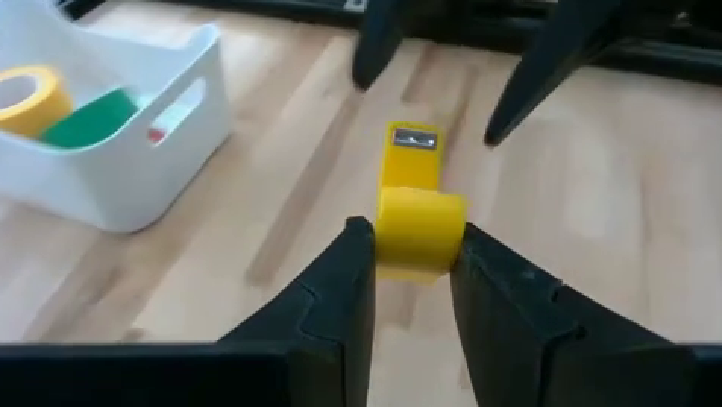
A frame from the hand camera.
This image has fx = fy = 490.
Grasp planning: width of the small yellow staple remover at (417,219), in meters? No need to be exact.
Looks like 0.02 meters.
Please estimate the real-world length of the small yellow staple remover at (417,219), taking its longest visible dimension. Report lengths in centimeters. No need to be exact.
Around 4 centimeters, longest side.
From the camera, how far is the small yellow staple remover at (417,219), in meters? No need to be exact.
Depth: 0.10 meters.
